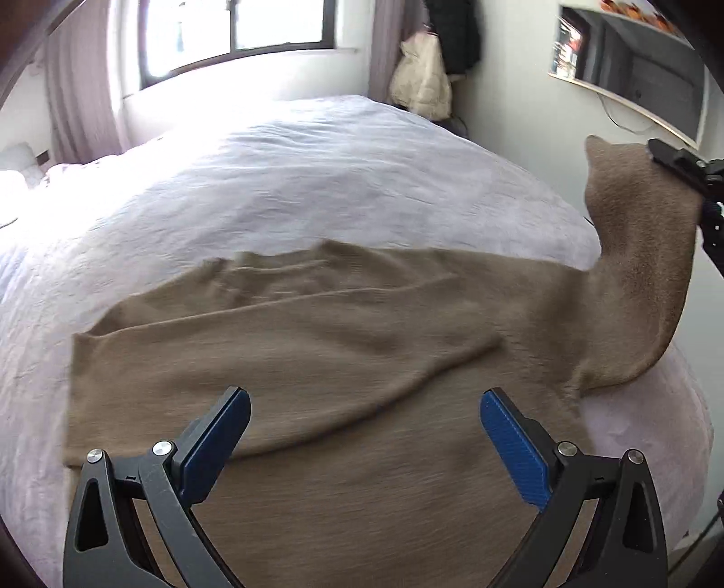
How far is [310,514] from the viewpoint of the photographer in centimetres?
12.2

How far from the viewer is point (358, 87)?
1.41m

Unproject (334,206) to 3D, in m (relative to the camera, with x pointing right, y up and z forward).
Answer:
(-0.037, 0.127, 0.330)

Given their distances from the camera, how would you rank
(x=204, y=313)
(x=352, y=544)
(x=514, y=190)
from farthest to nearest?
1. (x=514, y=190)
2. (x=204, y=313)
3. (x=352, y=544)

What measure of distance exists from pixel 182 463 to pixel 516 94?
5.686ft

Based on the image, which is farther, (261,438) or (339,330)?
(339,330)

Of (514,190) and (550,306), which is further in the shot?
(514,190)

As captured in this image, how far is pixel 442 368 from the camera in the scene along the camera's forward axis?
18.8 cm

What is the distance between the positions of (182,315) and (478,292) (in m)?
0.27

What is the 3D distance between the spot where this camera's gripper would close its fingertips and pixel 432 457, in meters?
0.07

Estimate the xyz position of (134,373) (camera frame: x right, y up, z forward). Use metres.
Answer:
(-0.199, -0.056, 0.175)

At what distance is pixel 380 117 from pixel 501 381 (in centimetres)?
81.9

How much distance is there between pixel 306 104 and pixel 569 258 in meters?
1.18

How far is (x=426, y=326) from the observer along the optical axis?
0.22 m

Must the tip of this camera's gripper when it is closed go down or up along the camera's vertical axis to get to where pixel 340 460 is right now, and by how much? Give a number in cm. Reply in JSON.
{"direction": "down", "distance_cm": 5.4}

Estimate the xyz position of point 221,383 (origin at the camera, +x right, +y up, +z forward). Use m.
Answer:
(-0.104, -0.054, 0.179)

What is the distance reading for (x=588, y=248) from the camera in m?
0.27

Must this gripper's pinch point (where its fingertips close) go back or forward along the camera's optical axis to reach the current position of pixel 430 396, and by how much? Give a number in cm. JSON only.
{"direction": "forward", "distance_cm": 4.4}

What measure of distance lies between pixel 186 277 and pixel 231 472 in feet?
0.65

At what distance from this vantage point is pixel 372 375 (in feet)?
0.62

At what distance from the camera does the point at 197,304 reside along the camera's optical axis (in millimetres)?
227

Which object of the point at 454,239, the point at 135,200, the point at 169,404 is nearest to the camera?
the point at 169,404

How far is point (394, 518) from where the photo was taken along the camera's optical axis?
0.12 metres

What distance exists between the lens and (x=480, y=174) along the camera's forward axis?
0.39m

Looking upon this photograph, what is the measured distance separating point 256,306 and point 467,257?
0.20 meters

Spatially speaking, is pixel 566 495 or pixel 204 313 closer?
pixel 566 495

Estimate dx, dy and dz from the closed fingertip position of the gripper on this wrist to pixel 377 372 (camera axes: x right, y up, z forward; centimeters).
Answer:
(0.9, -0.9, 5.9)
